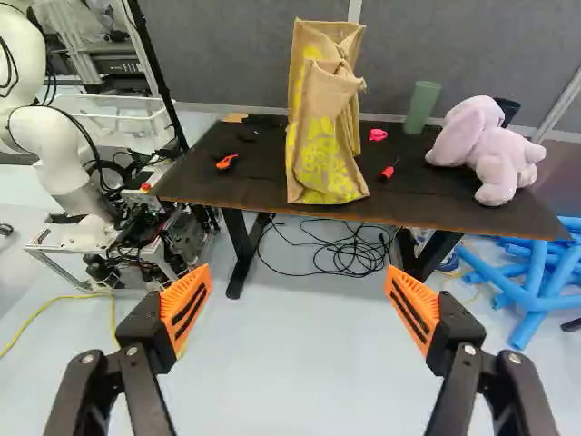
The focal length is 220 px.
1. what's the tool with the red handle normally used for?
it's used for turning screws.
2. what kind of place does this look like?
a robotics lab or workshop
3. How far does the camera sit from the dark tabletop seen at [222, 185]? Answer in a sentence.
From where the picture was taken, the dark tabletop seen at [222, 185] is about 0.61 m away.
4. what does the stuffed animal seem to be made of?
soft plush fabric
